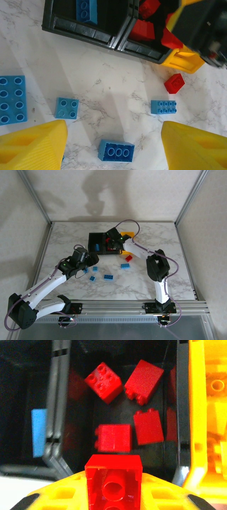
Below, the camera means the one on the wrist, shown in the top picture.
### How far across, left or right, is the single loose red brick near column 174, row 83 from the jaws?
(A) left 6 inches
(B) right 6 inches
B

### Estimate how much forward motion is left before the fingertips draw level with the single loose red brick near column 174, row 83.
(A) 6 inches
(B) 9 inches
B

